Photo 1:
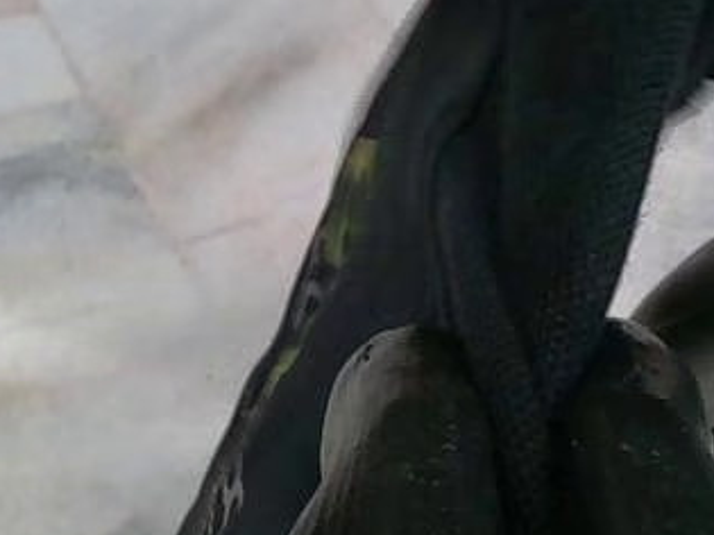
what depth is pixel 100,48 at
936 mm.
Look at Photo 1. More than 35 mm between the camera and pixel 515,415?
Yes.
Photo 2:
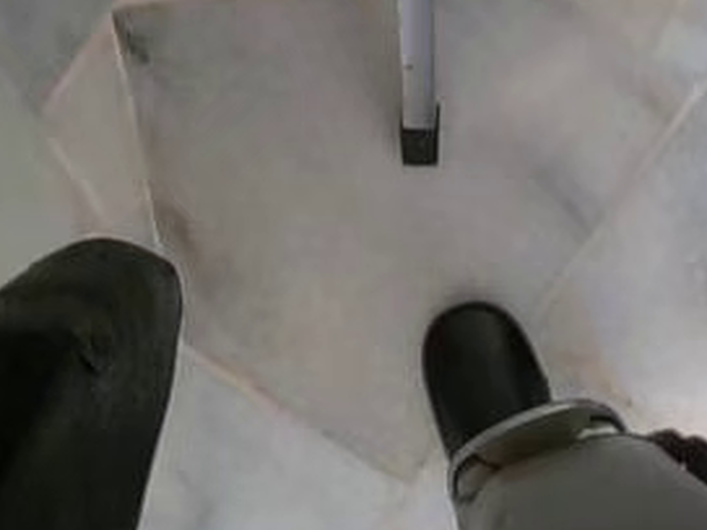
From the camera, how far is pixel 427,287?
613 mm.
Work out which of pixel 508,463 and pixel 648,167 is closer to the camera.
Pixel 508,463.
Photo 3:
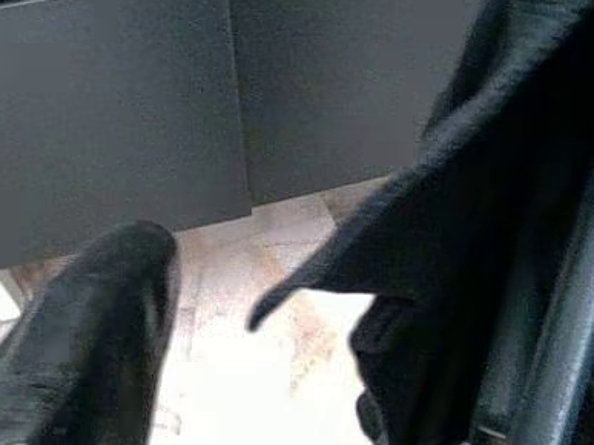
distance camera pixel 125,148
617 mm.
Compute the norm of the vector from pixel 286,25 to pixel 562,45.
522 mm.
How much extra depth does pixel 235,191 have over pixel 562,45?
645 mm.
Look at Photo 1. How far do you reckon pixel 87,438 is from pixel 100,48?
401 mm.
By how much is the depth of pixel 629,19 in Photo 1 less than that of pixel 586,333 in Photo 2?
525 mm.
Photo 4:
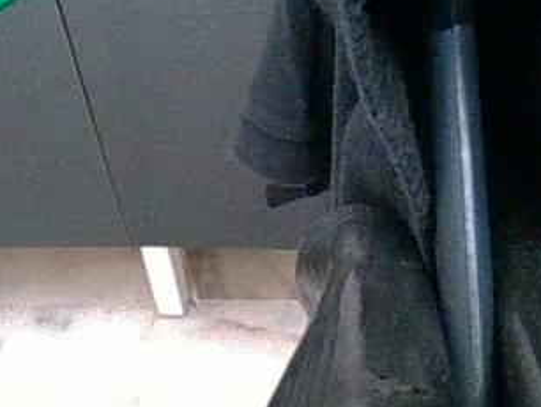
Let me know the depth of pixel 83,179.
760 mm.
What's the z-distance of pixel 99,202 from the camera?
777 mm.
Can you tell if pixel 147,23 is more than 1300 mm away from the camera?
No.
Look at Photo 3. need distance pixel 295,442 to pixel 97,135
467 mm.
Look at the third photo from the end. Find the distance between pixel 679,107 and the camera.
596 mm.
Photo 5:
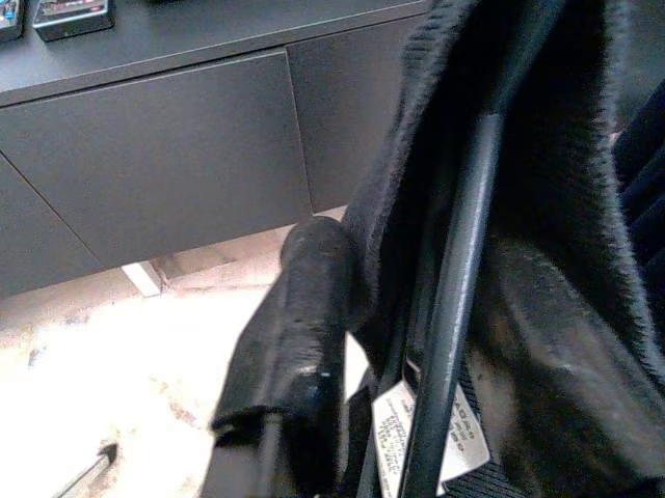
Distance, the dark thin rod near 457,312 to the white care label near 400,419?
30 mm.
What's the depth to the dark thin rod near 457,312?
63 mm.
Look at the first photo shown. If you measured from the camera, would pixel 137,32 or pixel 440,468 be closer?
Pixel 440,468.
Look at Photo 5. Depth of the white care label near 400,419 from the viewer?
81 mm.
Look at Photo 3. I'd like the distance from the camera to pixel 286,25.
560 mm.
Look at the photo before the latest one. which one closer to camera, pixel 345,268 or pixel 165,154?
Pixel 345,268.
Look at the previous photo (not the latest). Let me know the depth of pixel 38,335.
1024 mm.
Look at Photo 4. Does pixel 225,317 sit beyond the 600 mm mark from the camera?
Yes.
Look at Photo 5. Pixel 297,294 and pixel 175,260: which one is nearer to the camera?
Pixel 297,294.
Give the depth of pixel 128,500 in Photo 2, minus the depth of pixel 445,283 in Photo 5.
26 mm.
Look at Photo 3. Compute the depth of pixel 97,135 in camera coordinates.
595 mm.
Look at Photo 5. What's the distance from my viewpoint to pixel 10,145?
492 mm.
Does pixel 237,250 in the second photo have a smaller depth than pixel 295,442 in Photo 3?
Yes.
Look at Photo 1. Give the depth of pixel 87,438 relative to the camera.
754 mm.
